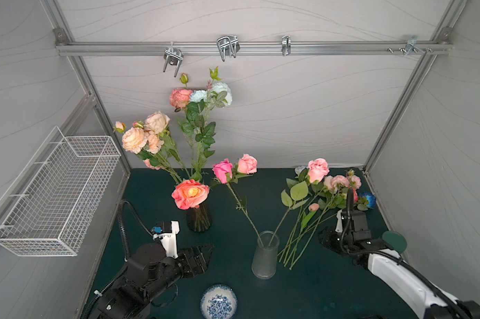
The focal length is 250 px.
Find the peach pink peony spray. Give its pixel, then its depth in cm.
(147, 137), 72.1 cm
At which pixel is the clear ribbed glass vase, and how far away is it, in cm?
(265, 258), 85.6 cm
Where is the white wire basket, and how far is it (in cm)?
(73, 170), 78.8 cm
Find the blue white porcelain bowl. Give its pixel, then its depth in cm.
(218, 303), 82.8 cm
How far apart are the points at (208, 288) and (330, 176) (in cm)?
73.0
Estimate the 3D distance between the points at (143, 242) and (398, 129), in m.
1.09
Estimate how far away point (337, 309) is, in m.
0.83
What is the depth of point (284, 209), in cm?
72.6
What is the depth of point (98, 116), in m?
1.01
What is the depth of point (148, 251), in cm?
50.3
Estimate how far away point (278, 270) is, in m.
0.91
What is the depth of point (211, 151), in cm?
88.1
